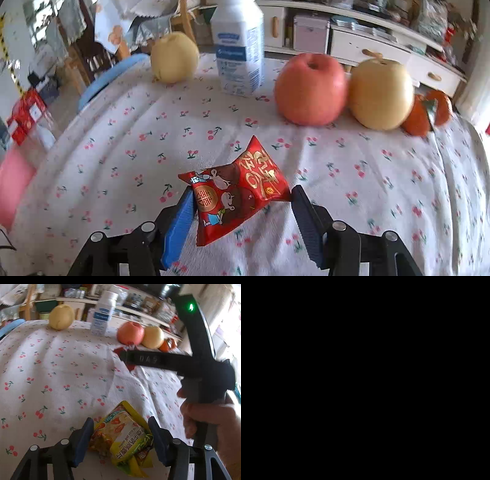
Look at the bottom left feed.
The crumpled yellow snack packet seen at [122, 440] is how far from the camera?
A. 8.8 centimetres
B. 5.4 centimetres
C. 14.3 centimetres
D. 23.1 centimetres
A.
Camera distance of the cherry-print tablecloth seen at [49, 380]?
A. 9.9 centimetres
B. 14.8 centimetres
B.
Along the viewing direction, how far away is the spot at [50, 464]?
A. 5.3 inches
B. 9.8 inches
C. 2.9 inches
C.
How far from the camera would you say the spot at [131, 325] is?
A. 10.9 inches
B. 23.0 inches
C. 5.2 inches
A.
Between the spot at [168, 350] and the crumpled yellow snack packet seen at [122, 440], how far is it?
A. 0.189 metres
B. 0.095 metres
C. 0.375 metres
C.
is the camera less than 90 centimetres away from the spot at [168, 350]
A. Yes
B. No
A.
